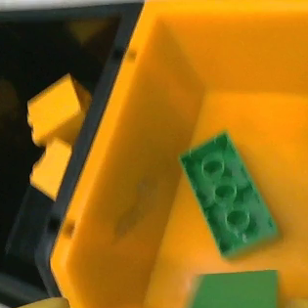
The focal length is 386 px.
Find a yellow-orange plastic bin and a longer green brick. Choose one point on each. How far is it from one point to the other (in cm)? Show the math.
Yellow-orange plastic bin: pixel (274, 41), depth ≈ 18.4 cm
Longer green brick: pixel (229, 195), depth ≈ 20.7 cm
Difference across the image ≈ 7.7 cm
Depth difference = 20.7 - 18.4 = 2.3 cm
Total distance = √(difference across the image² + depth difference²) = √(7.7² + 2.3²) = 8.0 cm
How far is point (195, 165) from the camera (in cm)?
21.9
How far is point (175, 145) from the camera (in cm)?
22.9
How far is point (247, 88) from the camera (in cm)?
23.7
